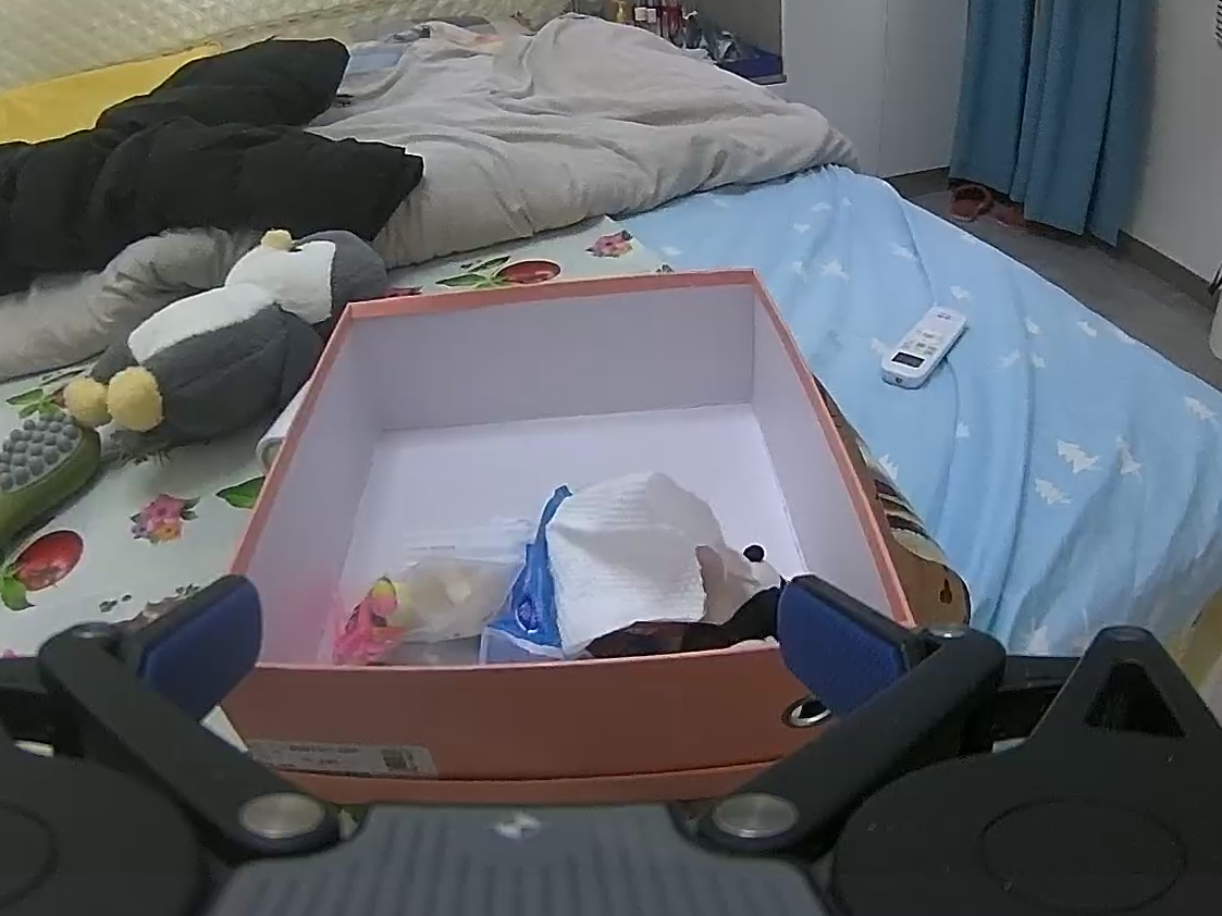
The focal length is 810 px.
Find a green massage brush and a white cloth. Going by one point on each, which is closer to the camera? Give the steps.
Green massage brush: pixel (39, 467), depth ≈ 58.8 cm
White cloth: pixel (634, 560), depth ≈ 38.1 cm
Depths: 38.1 < 58.8
Closer: white cloth
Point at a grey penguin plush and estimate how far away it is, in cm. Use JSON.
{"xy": [225, 348], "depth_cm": 60.4}
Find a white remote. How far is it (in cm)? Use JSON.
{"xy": [923, 346], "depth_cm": 63.0}
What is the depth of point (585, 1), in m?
2.07
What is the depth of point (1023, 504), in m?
0.46
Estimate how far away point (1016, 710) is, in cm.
8.1
